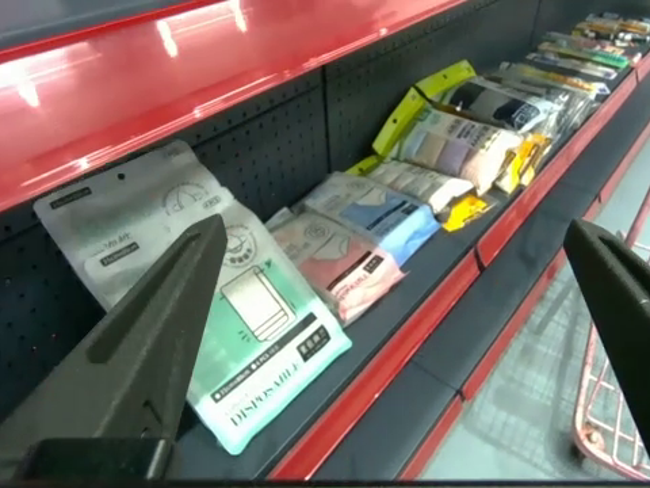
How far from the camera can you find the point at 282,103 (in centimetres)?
67.5

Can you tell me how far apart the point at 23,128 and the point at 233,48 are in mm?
79

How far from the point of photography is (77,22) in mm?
147

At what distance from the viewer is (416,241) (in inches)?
24.99

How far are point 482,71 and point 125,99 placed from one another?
1.050m

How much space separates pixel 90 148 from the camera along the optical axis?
151 millimetres

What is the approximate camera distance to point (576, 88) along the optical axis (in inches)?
38.68

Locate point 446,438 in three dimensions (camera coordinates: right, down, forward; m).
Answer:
(0.268, 0.428, 0.944)

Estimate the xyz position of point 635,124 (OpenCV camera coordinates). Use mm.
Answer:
(1143, -441, 1531)

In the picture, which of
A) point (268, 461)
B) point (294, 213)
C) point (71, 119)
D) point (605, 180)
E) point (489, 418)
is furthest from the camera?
point (605, 180)

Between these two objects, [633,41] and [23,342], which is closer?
[23,342]

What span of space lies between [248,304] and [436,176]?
38.2cm

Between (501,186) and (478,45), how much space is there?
16.83 inches

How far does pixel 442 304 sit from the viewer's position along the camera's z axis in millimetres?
603

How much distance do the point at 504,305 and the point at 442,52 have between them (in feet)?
1.957

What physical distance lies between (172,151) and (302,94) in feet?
0.760

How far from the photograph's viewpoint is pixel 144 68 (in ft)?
0.521

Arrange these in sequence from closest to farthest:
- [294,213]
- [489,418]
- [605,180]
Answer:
[294,213] < [489,418] < [605,180]

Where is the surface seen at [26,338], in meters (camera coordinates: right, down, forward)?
(-0.326, 0.104, 0.516)

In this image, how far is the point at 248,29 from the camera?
7.12 inches

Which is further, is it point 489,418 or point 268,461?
point 489,418

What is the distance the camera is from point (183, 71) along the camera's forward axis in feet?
0.550

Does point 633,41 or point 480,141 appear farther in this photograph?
point 633,41
